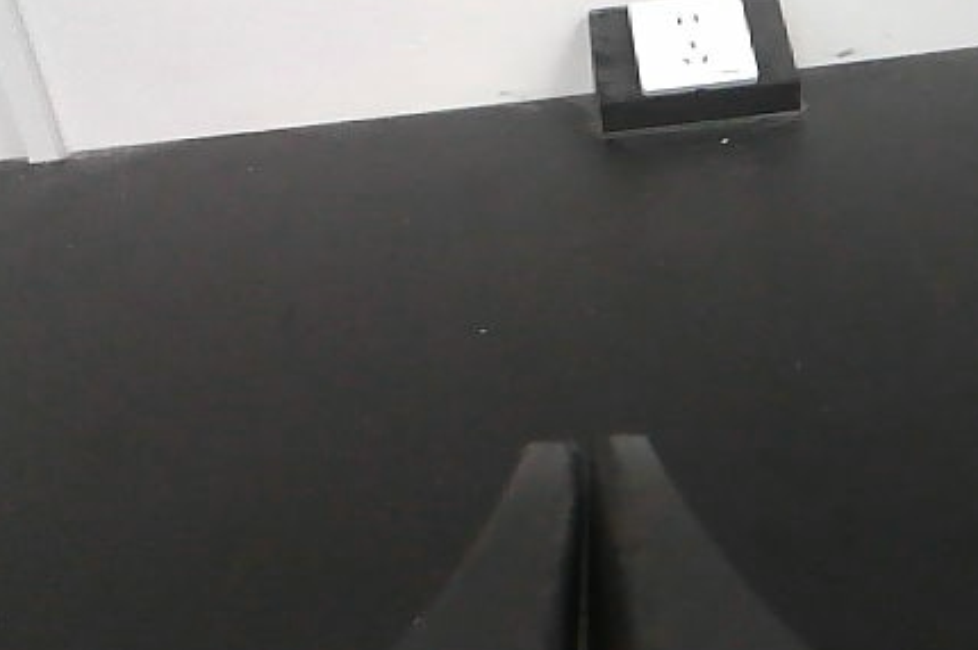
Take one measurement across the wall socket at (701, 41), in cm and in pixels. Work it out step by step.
Actual size ≈ 8.4 cm
Edges: (635, 50), (748, 36)
Size in the image = sqrt((748 - 635)^2 + (50 - 36)^2) = 114 px
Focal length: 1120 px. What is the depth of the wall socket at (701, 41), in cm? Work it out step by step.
Depth = focal length * actual size / size in the image = 1120 * 8.4 / 114 = 82.5 cm
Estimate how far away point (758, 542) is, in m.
0.428
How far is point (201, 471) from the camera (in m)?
0.503
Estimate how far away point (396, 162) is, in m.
0.804
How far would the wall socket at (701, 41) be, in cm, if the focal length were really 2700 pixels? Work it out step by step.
Depth = focal length * actual size / size in the image = 2700 * 8.4 / 114 = 198.9 cm
